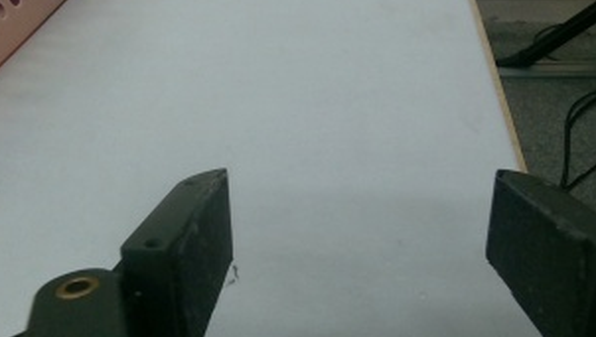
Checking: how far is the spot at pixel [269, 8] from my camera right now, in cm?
around 26.4 cm
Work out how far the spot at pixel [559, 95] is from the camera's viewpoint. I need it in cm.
around 113.3 cm
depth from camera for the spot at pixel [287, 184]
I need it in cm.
around 16.8 cm
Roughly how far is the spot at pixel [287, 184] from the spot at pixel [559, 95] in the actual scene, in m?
around 1.225 m
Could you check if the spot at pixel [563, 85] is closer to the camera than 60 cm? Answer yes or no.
no
